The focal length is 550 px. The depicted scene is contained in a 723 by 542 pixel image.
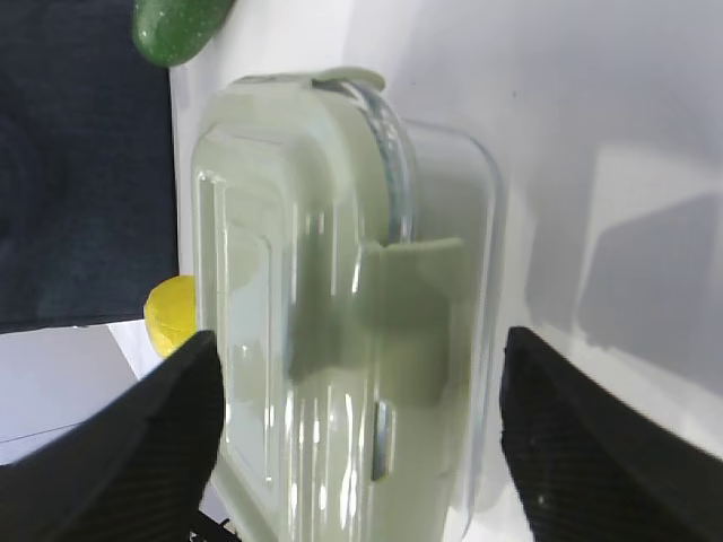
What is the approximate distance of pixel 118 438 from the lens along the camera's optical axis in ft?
0.26

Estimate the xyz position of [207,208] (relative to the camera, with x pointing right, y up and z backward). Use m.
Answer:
(-0.046, 0.012, -0.162)

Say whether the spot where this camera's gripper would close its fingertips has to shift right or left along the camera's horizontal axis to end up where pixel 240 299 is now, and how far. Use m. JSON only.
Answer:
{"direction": "left", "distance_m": 0.032}

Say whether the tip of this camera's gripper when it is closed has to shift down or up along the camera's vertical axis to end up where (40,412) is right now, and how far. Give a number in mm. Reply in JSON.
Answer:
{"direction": "down", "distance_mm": 331}

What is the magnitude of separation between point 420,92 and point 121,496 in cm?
13.7

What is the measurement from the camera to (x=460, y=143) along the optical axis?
157 mm

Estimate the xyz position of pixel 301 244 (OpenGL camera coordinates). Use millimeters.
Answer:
(-12, 1, -109)

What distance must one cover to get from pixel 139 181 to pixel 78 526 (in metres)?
0.36

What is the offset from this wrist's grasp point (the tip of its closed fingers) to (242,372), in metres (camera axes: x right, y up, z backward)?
(-0.032, -0.008, -0.030)

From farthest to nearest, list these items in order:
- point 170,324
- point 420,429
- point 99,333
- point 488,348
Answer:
point 99,333 → point 170,324 → point 488,348 → point 420,429

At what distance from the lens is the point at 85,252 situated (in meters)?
0.38

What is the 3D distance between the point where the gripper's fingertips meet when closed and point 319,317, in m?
0.02

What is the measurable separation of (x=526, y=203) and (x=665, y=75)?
43 mm

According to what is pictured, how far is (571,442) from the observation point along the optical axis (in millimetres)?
84

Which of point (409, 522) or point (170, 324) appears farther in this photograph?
point (170, 324)

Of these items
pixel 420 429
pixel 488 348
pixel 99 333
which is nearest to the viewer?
pixel 420 429

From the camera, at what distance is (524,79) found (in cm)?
13.8

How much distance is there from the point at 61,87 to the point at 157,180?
3.23 inches

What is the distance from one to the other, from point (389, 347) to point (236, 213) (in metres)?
0.06

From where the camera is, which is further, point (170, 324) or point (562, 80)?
point (170, 324)

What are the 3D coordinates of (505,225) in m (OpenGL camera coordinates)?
(0.038, 0.007, -0.148)

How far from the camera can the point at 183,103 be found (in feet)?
1.24

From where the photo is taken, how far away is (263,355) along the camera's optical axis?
0.14 m

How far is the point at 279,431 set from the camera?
131mm

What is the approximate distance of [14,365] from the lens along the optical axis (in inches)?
47.29

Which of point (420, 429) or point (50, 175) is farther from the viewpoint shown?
point (50, 175)
